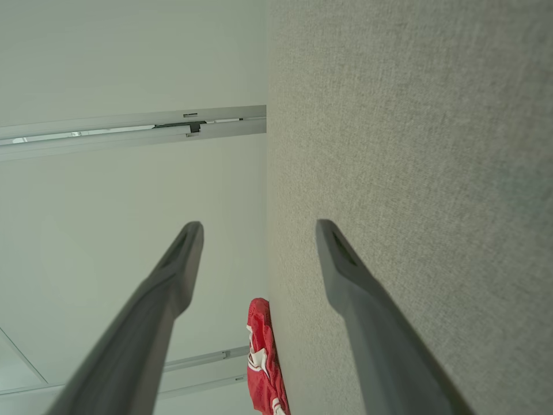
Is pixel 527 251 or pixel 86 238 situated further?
pixel 86 238

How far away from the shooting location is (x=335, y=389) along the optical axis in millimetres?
280

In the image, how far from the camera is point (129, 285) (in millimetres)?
818

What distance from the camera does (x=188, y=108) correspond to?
0.627m

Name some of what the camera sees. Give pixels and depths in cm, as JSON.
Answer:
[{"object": "garment", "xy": [264, 357], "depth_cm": 58.9}]

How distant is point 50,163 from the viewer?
58.0 cm

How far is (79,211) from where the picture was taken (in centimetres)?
65.5

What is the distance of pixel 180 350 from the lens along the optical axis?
104.2 cm

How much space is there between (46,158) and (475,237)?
2.468 ft

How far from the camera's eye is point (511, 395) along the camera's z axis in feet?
0.400

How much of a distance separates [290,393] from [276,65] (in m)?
0.533

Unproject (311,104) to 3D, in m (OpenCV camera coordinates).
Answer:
(0.029, -0.087, 0.244)

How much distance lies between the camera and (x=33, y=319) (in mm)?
763

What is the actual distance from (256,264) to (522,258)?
0.863m

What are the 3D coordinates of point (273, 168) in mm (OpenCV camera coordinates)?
(-4, -55, 404)

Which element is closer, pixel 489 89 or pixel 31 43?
pixel 489 89

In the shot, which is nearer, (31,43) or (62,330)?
(31,43)

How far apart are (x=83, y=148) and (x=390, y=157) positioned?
0.659 m
